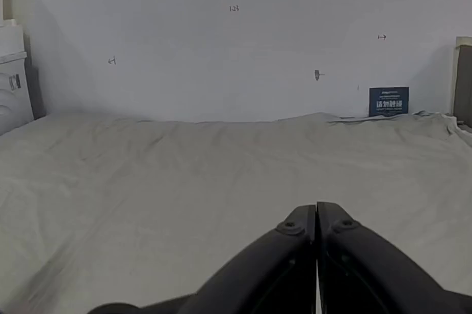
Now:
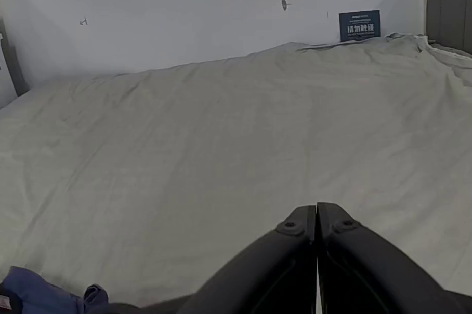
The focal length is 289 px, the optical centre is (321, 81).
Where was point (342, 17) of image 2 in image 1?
[372, 91]
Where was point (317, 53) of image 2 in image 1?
[347, 128]
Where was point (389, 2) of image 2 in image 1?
[418, 80]
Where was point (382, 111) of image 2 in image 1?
[416, 197]
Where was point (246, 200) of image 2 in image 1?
hidden
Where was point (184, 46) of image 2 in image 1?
[212, 103]
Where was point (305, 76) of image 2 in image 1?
[336, 152]
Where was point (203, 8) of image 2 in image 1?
[236, 68]
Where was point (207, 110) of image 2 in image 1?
[237, 178]
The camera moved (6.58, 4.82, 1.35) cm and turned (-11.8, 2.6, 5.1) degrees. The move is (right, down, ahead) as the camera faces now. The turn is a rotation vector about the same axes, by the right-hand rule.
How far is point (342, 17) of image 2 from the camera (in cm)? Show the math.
Match in image 1: (372, 91)
Lens distortion: small
With the camera's turn undone = (372, 91) rotated by (11.8, -2.6, -5.1) degrees = (357, 27)
Shift in x = 357 − 342 = 15 px
Pixels from centre = 357 − 321 = 36 px
Depth = (focal length × move right − pixels from centre × move ahead) ÷ shift = (289 × 6.58 − 36 × 1.35) ÷ 15 = (1901.62 − 48.6) ÷ 15 = 1853.02 ÷ 15 = 123.5 cm
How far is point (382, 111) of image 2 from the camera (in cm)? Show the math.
Match in image 1: (416, 197)
Lens distortion: too large to triangulate
Estimated depth ≈ 63.4 cm
